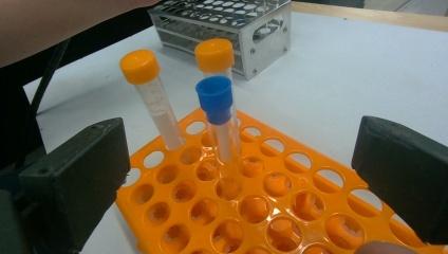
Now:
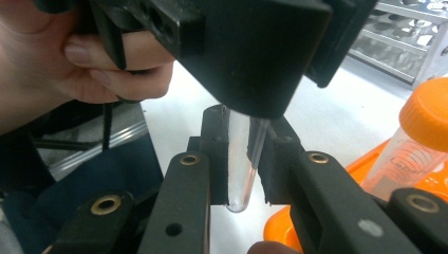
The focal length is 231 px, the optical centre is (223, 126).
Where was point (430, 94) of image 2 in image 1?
[126, 58]
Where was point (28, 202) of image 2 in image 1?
out of view
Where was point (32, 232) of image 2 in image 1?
out of view
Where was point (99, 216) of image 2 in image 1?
on the gripper
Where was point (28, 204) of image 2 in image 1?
out of view
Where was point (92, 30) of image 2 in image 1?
out of view
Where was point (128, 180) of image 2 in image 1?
hidden
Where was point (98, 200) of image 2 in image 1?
out of view
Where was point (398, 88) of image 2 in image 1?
[238, 80]
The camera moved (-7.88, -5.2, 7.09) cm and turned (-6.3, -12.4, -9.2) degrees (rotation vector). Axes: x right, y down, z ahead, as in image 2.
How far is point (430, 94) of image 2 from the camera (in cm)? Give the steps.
Same point in image 1: (126, 58)
Lens distortion: small
With the camera's turn undone = (126, 58) rotated by (6.3, 12.4, 9.2) degrees = (191, 24)
Disparity in x = 191 - 430 = -239 px
Pixels from centre = 191 - 223 = -32 px
Depth = (focal length * move right - pixels from centre * move ahead) / disparity = (231 * (-7.88) - (-32) * 7.09) / (-239) = (-1820.28 - (-226.88)) / (-239) = -1593.4 / (-239) = 6.7 cm
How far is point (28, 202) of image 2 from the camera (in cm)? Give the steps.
Same point in image 1: out of view, so can't triangulate
Depth by eye ≈ 29.4 cm
